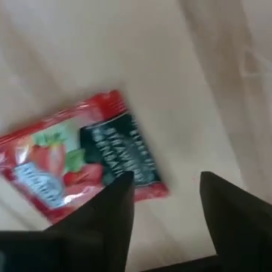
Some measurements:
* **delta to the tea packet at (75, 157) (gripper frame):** 0.044 m left / 0.004 m up / 0.013 m forward
